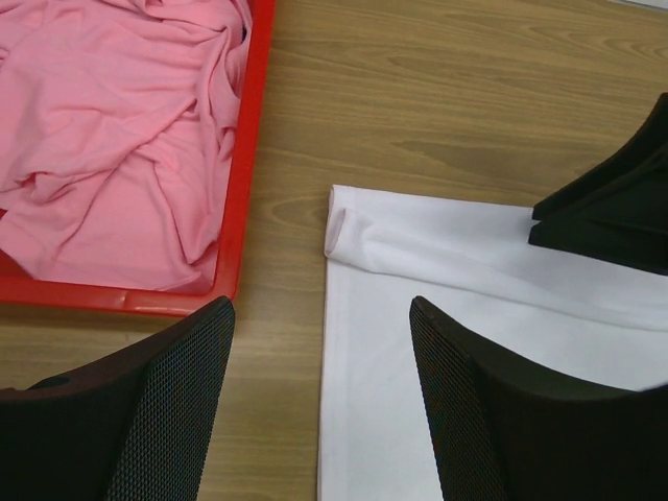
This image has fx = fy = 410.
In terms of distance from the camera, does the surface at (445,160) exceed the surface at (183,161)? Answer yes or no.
Yes.
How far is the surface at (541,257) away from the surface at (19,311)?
Around 414 mm, point to point.
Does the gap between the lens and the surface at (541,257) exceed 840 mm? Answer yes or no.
No.
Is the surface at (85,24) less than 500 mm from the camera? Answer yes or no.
Yes.
